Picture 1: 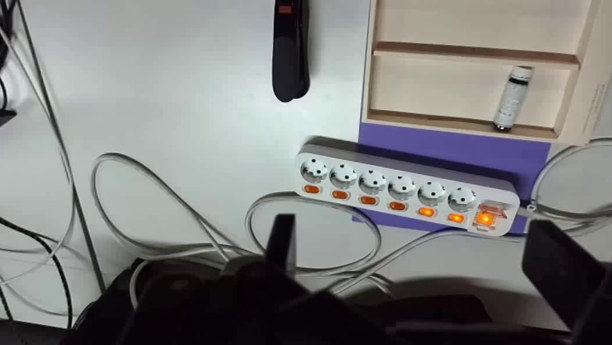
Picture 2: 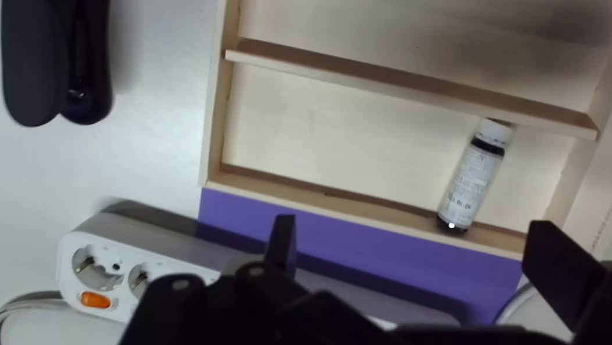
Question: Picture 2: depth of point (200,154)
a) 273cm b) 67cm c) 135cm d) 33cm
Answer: d

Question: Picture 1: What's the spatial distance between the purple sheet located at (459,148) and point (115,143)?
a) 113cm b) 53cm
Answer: b

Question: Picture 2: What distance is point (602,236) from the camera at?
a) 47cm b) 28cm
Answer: b

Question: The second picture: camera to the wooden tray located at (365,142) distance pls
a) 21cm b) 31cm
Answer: b

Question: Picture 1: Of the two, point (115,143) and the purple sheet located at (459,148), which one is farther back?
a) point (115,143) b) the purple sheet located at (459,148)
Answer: a

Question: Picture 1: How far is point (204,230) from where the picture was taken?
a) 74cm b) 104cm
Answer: a

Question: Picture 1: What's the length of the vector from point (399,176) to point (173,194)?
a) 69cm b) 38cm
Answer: b

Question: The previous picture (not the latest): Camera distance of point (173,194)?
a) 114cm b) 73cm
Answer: b

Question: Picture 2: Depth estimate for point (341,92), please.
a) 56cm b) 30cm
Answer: b

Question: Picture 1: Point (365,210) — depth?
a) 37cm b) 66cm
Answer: b

